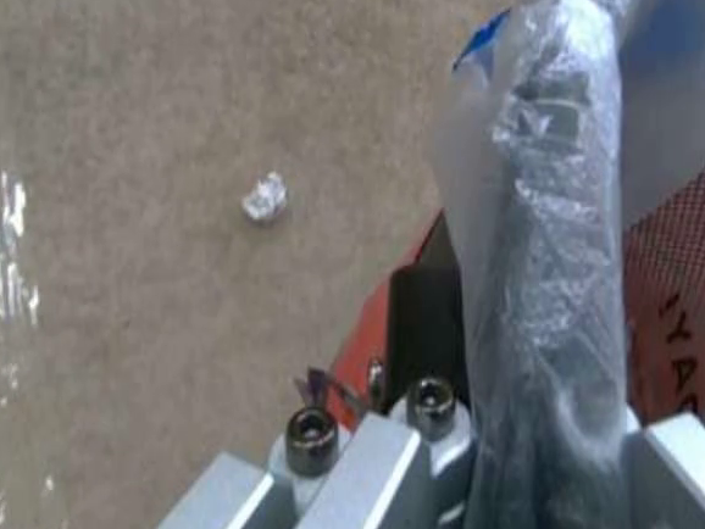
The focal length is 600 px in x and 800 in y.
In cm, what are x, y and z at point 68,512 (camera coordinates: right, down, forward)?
(-17.3, 11.5, 39.1)

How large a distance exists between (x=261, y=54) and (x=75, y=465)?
289 mm

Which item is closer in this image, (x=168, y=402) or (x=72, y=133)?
(x=168, y=402)

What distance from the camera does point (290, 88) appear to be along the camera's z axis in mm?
531

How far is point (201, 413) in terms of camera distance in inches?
16.63

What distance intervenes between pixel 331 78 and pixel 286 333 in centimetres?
18.9

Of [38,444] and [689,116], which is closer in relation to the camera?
[689,116]

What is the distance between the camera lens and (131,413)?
1.367 ft

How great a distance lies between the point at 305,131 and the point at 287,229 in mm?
75

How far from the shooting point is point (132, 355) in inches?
16.97

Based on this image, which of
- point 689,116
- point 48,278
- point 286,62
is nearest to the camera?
point 689,116

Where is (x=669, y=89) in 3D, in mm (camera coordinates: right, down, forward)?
(88, -36, 156)

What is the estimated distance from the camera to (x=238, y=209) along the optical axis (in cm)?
48.2

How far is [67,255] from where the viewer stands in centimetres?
45.1

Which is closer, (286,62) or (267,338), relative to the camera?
(267,338)

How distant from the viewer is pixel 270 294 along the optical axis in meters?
0.460

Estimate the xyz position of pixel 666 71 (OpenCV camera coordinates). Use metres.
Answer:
(0.085, -0.039, 0.153)

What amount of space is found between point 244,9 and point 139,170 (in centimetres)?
15.5

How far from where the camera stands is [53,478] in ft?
1.304

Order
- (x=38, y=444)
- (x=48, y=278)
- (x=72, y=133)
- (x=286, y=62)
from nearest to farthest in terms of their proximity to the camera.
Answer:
(x=38, y=444) → (x=48, y=278) → (x=72, y=133) → (x=286, y=62)

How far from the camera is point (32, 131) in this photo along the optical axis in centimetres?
48.3

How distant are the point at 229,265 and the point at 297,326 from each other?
6.2 cm

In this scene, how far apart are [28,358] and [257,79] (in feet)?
0.784
